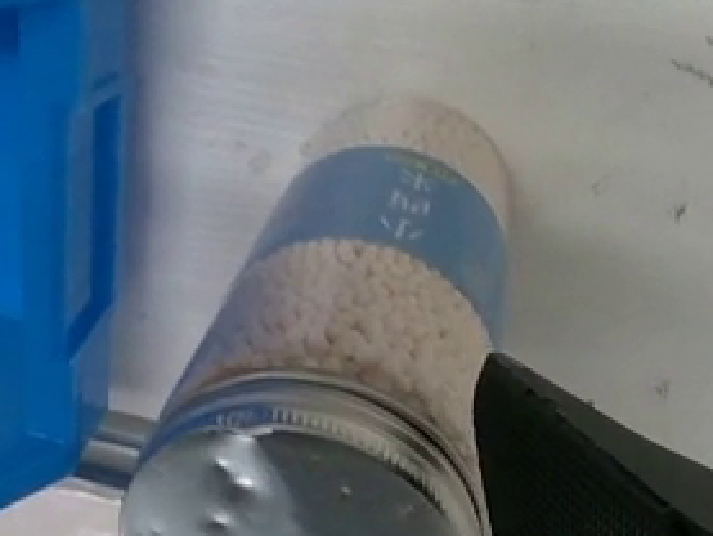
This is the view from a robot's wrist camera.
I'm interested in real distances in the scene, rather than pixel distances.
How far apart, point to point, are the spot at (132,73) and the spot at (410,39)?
7.9 cm
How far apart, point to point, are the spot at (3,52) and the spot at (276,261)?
13.9 cm
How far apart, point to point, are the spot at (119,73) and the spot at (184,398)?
12.0 cm
